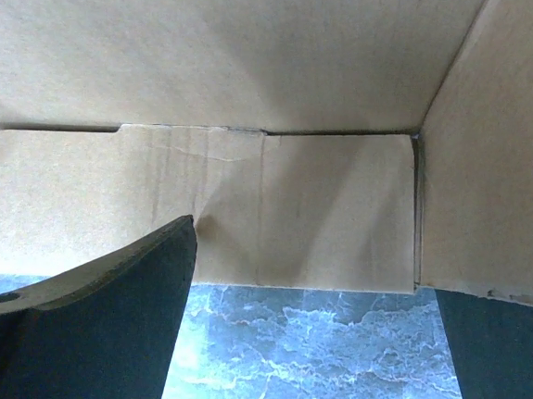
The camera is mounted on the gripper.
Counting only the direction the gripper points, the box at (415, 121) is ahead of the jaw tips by 0.02 metres.
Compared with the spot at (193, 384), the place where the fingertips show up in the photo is higher.
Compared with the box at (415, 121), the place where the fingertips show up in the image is lower.
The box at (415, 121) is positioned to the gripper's right.
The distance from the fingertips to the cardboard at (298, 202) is 0.01 metres.
